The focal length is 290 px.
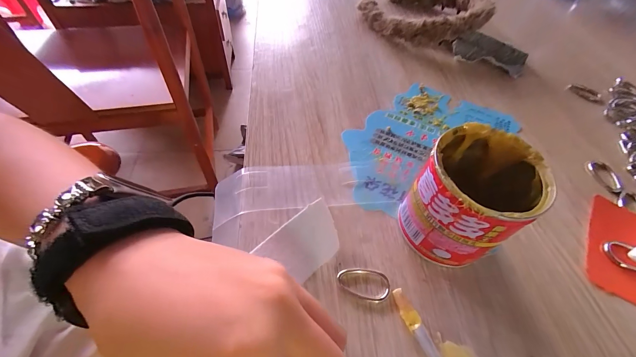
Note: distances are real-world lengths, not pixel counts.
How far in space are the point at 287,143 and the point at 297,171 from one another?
1.31 inches

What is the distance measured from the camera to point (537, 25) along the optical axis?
1.739ft

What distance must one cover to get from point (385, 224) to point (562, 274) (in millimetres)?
121

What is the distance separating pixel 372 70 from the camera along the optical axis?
31.6 cm

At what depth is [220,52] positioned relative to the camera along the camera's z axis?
126.4cm

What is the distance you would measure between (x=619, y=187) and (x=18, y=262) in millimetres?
587

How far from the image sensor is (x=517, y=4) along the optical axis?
53.4 centimetres

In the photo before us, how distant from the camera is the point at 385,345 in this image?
160 millimetres

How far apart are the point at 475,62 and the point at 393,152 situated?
0.185 m

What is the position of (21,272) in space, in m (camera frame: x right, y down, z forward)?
(-0.319, 0.101, 0.307)

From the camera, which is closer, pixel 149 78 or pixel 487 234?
pixel 487 234

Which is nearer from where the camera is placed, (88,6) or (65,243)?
(65,243)

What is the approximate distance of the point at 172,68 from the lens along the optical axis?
0.620 m

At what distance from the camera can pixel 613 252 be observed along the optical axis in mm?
203

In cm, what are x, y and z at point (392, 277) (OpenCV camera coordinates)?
(4.7, 6.3, 18.2)

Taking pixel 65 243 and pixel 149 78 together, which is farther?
pixel 149 78

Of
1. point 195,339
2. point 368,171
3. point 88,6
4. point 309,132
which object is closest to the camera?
point 195,339

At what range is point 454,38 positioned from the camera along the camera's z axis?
1.104 feet

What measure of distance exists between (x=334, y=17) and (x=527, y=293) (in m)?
0.365

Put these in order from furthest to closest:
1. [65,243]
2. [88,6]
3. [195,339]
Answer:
[88,6]
[65,243]
[195,339]

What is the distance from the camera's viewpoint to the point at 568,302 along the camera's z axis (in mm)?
182

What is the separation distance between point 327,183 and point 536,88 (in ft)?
0.929

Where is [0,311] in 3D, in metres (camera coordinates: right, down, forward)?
(-0.308, 0.129, 0.276)
